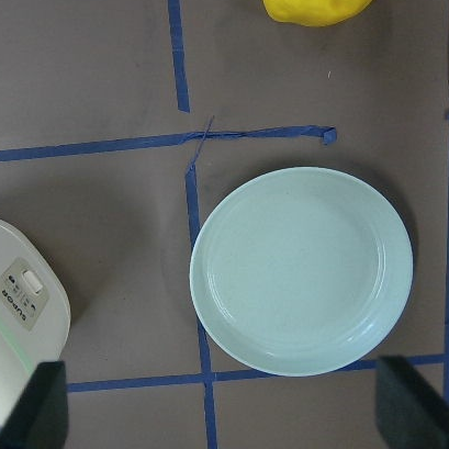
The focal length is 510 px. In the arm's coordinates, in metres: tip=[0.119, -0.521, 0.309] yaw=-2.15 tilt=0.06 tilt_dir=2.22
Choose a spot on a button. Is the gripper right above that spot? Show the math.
Button: pixel (27, 276)
Where the gripper would land: (201, 198)
Gap right in the picture ~ -0.140 m
Gap up in the picture ~ -0.049 m
Picture right, in the arm's axes = (cos(yaw), sin(yaw)) = (cos(-2.15), sin(-2.15)) = (-0.547, -0.837)
Picture up, in the arm's axes = (-sin(yaw), cos(yaw)) = (0.837, -0.547)
Move = gap right * picture right + gap up * picture up = -0.140 * (-0.547, -0.837) + (-0.049) * (0.837, -0.547) = (0.036, 0.144) m
New position = tip + move = (0.119, -0.521) + (0.036, 0.144) = (0.155, -0.377) m
Length of the move = sqrt(0.036**2 + 0.144**2) = 0.148 m
Lined up (within 0.02 m)? 0.148 >= 0.02, so no
